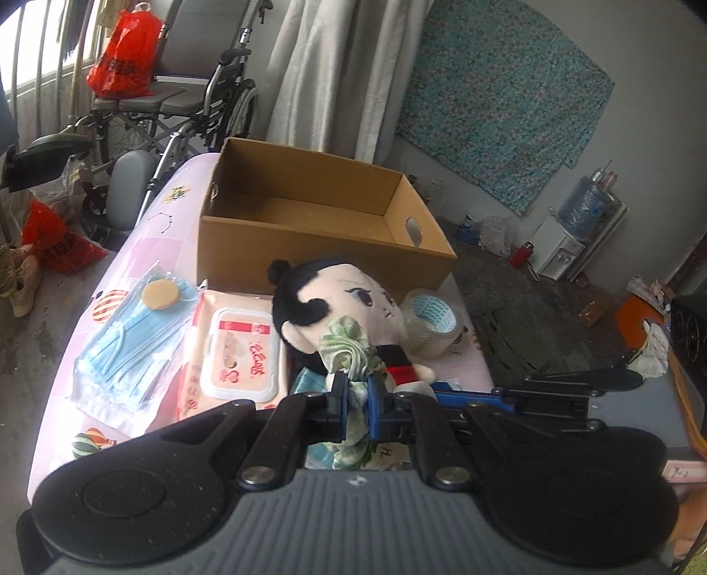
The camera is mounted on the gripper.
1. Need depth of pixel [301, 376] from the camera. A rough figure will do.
36 cm
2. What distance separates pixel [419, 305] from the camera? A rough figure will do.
54 cm
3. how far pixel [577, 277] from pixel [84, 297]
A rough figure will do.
313 cm
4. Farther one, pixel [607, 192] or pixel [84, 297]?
pixel [607, 192]
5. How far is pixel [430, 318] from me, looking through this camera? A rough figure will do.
55 cm
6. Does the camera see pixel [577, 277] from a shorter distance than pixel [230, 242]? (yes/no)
no
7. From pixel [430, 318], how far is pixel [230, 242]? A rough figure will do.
34 cm
